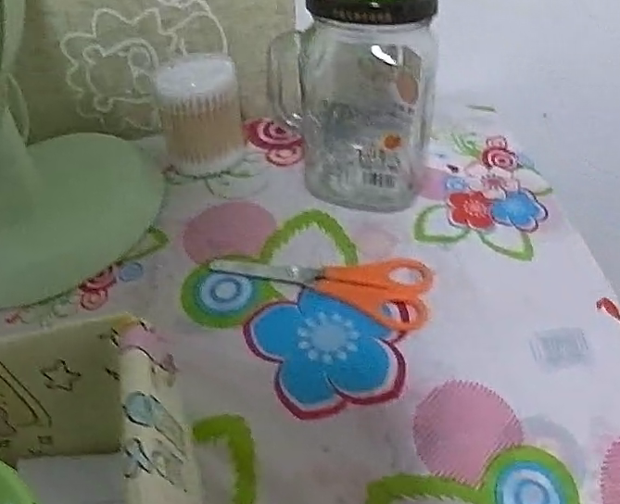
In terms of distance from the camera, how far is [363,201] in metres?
0.36

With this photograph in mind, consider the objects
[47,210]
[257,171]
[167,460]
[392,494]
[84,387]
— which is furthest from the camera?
[257,171]

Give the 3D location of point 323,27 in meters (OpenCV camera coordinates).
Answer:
(0.008, -0.126, 0.301)

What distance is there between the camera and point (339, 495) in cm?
23.1

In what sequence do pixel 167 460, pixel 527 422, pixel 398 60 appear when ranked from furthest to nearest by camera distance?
pixel 398 60 > pixel 527 422 > pixel 167 460

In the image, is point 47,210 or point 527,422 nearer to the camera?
point 527,422

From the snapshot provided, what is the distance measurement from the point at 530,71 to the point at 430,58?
22.4cm

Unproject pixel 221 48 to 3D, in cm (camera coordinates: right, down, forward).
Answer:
(-6.6, -16.4, 42.9)

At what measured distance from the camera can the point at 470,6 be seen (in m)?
0.43

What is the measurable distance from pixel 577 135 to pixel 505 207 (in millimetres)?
227

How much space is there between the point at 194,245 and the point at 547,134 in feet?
1.21

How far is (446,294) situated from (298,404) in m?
0.11

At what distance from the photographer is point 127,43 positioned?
1.350ft

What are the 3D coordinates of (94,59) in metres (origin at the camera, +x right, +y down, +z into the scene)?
(-0.164, -0.160, 0.414)

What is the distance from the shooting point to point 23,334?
0.18 m

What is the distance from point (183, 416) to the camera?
0.19 metres

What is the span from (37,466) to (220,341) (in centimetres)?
12.1

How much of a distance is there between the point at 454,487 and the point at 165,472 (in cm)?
13.9

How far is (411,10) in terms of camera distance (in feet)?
0.92

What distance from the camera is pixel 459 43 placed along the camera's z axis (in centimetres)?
45.4

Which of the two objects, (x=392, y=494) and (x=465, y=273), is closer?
(x=392, y=494)

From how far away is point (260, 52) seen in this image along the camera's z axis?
1.431 ft

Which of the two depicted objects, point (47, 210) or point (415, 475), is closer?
point (415, 475)
